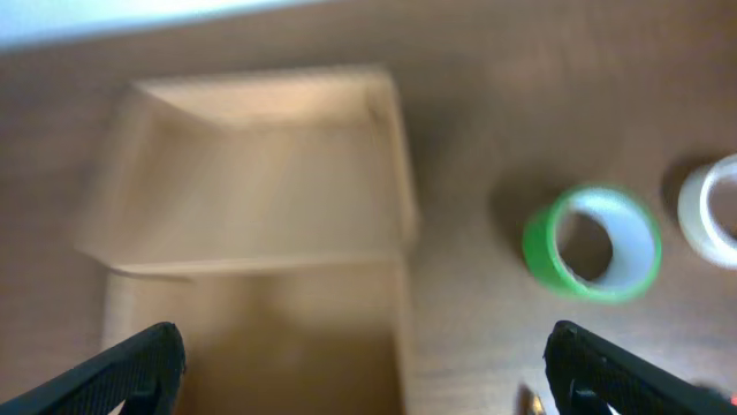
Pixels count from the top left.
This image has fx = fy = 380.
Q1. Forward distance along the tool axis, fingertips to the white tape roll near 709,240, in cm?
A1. 21.3 centimeters

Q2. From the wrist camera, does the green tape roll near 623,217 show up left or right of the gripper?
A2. right

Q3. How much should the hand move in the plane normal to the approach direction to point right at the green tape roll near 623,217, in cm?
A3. 21.9 centimeters to the right / 7.6 centimeters down

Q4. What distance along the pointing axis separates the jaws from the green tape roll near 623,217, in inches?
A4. 8.5 inches

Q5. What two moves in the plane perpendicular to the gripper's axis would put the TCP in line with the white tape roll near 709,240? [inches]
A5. 11.9 inches to the right / 3.9 inches down

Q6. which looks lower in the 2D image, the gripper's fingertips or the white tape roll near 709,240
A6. the gripper's fingertips

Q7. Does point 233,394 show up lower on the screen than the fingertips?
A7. yes

